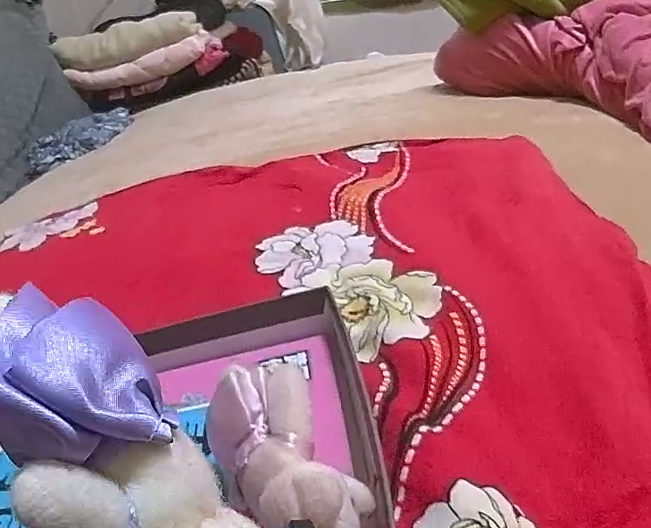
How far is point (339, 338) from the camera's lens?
315mm

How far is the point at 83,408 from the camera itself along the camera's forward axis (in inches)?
3.55

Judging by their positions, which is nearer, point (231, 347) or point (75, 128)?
point (231, 347)

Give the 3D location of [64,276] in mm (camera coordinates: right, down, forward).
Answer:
(-264, 6, 521)

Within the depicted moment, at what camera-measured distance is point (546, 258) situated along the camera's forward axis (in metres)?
0.390

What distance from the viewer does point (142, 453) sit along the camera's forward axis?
100 millimetres

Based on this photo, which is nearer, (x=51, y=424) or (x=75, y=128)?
(x=51, y=424)

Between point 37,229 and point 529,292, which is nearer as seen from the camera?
point 529,292

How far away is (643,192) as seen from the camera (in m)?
0.510

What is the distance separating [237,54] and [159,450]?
206.7cm

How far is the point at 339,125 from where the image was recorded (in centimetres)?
90.4

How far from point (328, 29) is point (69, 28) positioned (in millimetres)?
1247

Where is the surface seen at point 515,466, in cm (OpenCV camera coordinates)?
(9.1, 8.6, 23.1)

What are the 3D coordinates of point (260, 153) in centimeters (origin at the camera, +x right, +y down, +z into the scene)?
(-9.2, -16.9, 82.7)

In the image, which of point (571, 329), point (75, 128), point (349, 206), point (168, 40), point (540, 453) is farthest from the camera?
point (168, 40)

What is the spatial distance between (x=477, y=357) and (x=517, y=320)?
45mm

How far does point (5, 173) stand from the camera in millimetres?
1188

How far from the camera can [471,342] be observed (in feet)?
1.031

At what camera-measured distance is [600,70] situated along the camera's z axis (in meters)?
0.775

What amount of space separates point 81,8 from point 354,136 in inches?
87.17

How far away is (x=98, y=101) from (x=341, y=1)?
1456mm

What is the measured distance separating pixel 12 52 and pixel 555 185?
1555 mm

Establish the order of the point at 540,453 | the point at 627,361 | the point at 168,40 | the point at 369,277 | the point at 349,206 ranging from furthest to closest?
1. the point at 168,40
2. the point at 349,206
3. the point at 369,277
4. the point at 627,361
5. the point at 540,453
